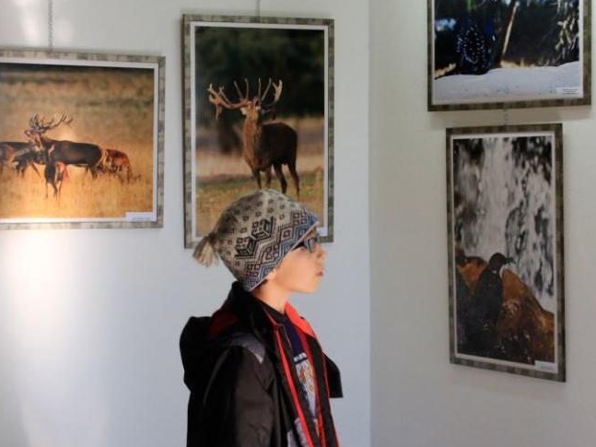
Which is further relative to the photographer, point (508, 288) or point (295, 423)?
point (508, 288)

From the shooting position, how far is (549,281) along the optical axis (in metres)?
4.13

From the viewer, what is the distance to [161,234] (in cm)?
468

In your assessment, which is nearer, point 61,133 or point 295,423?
point 295,423

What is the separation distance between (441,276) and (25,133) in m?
1.68

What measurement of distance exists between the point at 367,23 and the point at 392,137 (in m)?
0.50

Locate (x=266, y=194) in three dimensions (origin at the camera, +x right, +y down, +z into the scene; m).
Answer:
(-0.08, -0.08, 3.05)

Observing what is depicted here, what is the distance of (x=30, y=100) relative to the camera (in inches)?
175

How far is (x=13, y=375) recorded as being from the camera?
14.8 ft

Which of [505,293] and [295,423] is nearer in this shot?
[295,423]

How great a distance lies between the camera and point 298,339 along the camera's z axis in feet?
10.1

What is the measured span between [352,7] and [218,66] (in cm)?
63

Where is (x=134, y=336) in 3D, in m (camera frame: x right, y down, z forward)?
(-0.64, 0.45, 4.67)

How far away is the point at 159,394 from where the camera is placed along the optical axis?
471cm

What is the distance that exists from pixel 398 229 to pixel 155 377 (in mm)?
1140

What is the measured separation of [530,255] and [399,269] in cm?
73

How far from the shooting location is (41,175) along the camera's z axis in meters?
4.48

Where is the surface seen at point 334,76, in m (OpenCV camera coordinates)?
(0.15, -0.61, 4.85)

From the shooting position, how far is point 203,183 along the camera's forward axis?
15.4ft

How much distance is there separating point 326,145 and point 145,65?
2.64 ft

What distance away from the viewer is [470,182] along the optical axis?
14.4 ft
